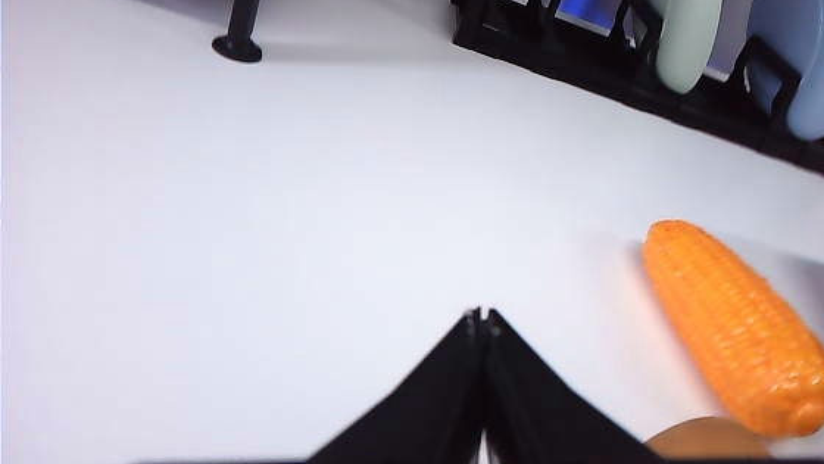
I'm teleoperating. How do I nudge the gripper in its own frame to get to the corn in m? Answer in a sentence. My fingers reach the corn once I move 0.12 meters right, 0.09 meters down and 0.13 meters forward.
